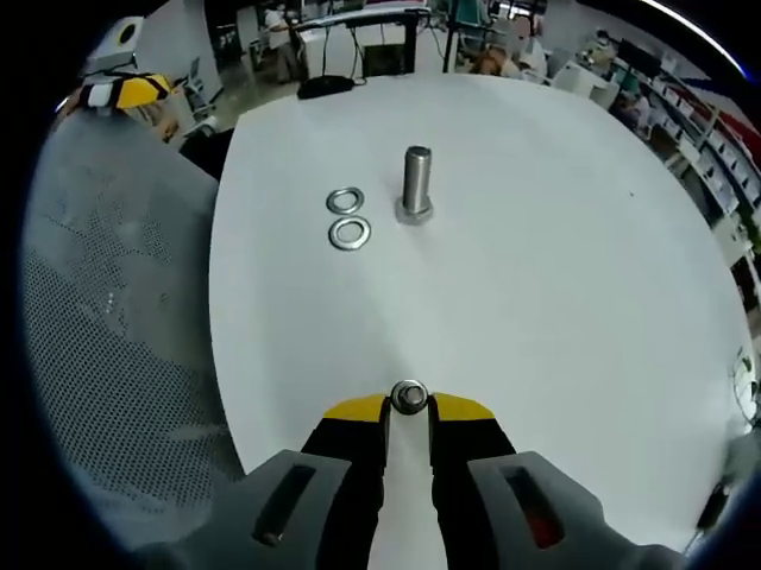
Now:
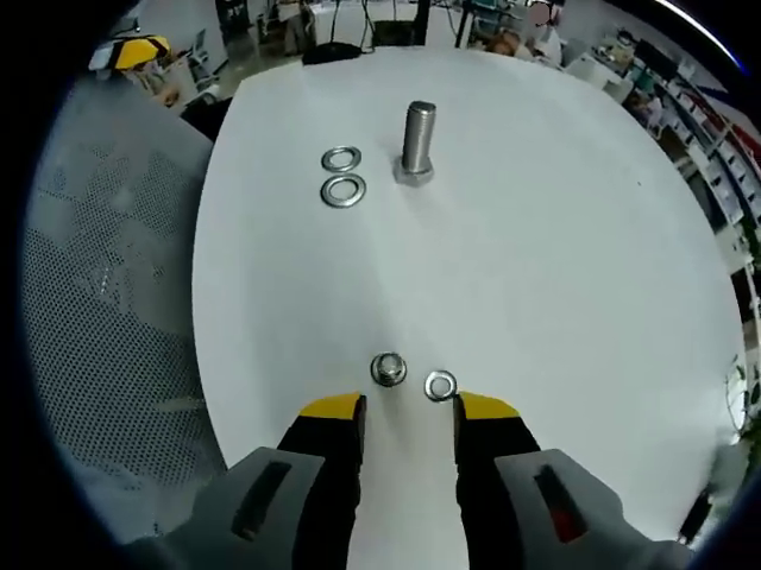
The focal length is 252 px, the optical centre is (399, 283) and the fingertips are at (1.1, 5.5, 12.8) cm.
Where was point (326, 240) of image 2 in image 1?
[337, 281]
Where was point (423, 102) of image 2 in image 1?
[419, 147]
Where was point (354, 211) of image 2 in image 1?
[362, 252]
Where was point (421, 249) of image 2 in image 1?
[426, 285]
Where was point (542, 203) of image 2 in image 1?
[538, 228]
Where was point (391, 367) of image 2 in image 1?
[416, 397]
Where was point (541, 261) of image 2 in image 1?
[539, 285]
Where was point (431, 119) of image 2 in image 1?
[427, 163]
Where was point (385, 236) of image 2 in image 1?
[392, 275]
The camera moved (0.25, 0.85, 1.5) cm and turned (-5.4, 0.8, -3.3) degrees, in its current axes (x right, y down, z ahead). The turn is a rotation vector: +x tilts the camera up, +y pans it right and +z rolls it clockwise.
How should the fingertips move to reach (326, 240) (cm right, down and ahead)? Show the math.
Same point in image 1: (337, 281)
Lens distortion: too large to triangulate
Depth ~ 16.7 cm
Right of the camera ~ -5.0 cm
Down from the camera ~ -3.0 cm
Offset = (right, down, depth) - fingertips = (-5.0, -3.0, 16.7) - (1.1, 5.5, 12.8) = (-6.1, -8.5, 3.9) cm
Is that point where the fingertips would close? no
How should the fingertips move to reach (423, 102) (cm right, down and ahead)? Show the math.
Same point in image 1: (419, 147)
Lens distortion: too large to triangulate
Depth ~ 13.4 cm
Right of the camera ~ 1.6 cm
Down from the camera ~ -11.9 cm
Offset = (right, down, depth) - fingertips = (1.6, -11.9, 13.4) - (1.1, 5.5, 12.8) = (0.5, -17.4, 0.6) cm
Is that point where the fingertips would close? no
